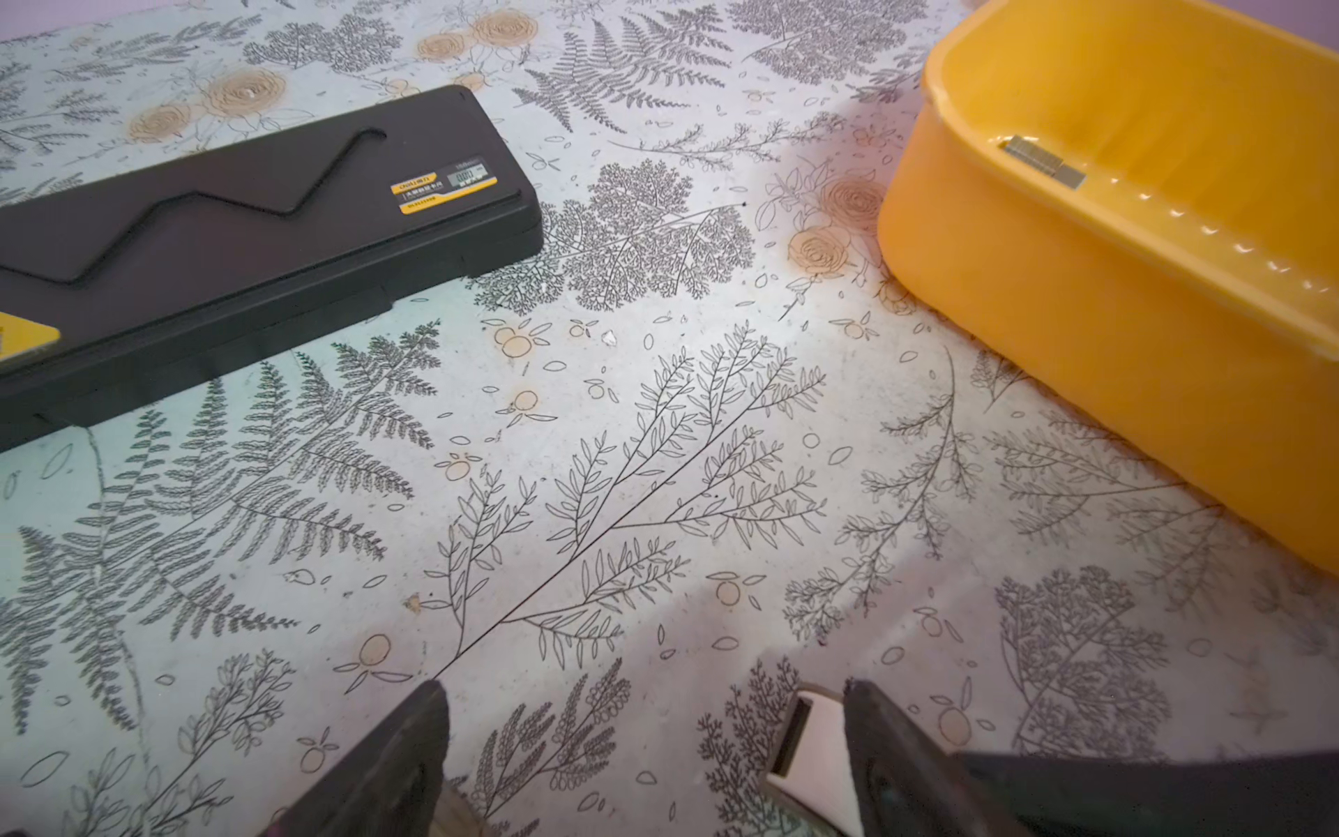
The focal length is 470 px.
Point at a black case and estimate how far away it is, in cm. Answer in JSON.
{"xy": [188, 266], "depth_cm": 16.7}
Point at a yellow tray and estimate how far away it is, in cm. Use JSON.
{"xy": [1151, 286], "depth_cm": 13.5}
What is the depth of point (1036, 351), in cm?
17.6
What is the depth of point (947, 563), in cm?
15.6
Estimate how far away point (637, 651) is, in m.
0.14
